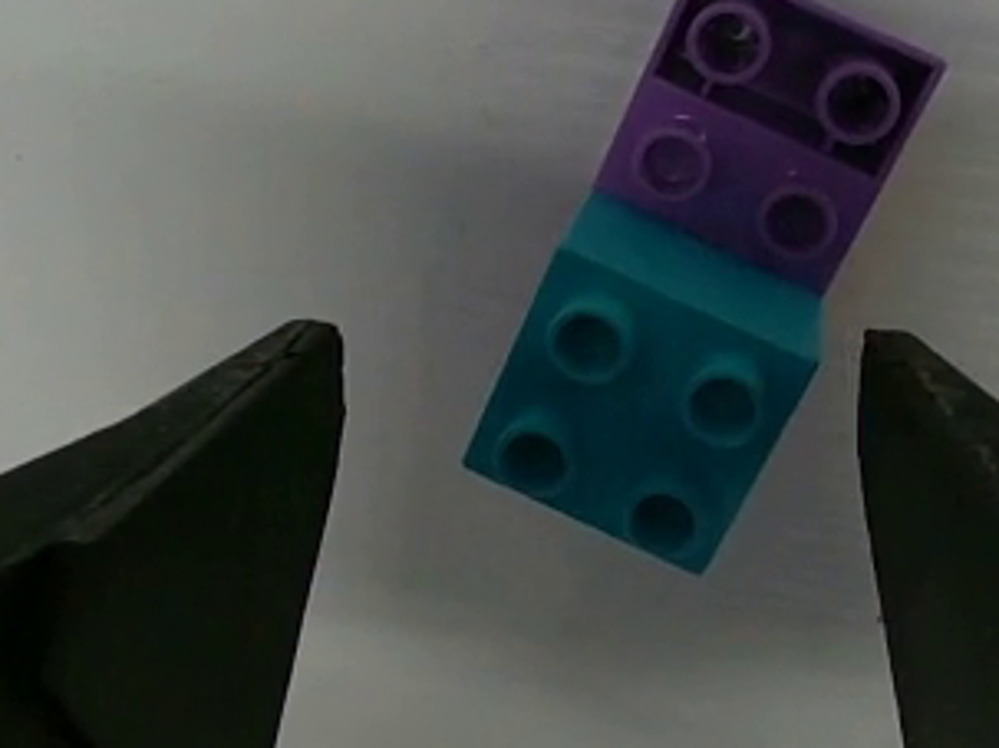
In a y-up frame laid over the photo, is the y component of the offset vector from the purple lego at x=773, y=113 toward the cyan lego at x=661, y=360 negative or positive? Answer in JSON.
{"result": "negative"}
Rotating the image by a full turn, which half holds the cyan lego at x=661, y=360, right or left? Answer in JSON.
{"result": "right"}
